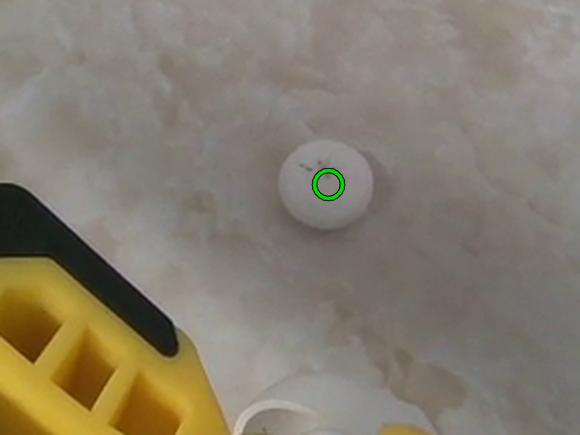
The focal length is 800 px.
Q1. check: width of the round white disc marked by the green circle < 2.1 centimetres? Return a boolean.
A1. False

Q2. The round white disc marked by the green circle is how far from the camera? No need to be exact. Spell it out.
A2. Forty-one centimetres.

